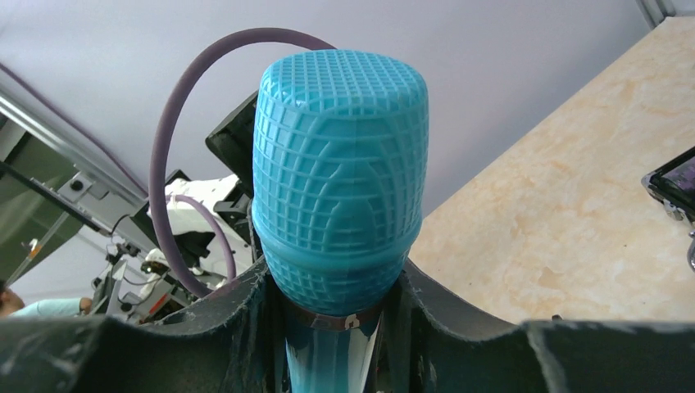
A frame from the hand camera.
closest to cam between the spot at x=518, y=160 and the spot at x=299, y=208? Return JSON. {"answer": "spot at x=299, y=208"}
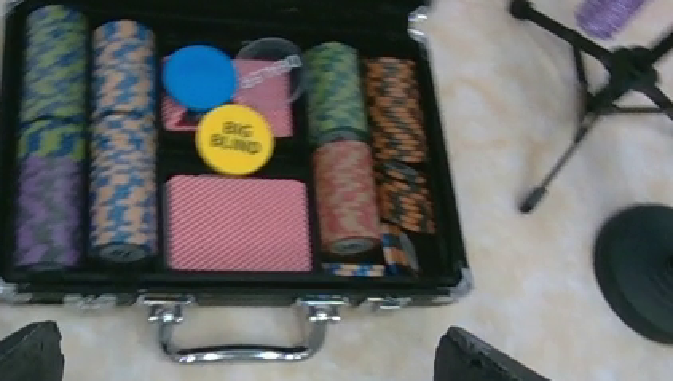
closest to cam between the spot at x=211, y=247 and the spot at x=554, y=187? Return JSON. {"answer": "spot at x=211, y=247"}
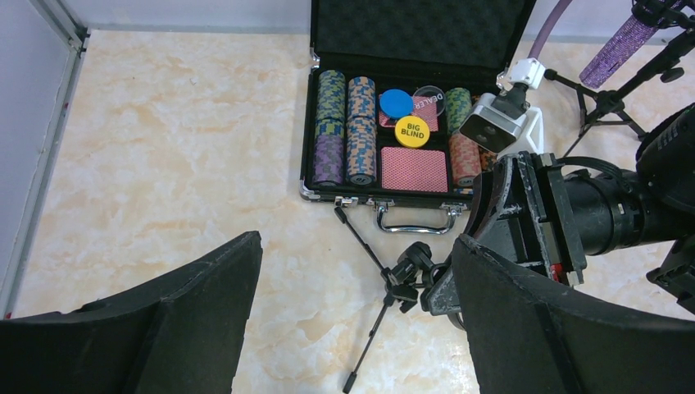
closest to cam between the spot at x=115, y=372 and the spot at x=383, y=78? Return JSON. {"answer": "spot at x=115, y=372"}
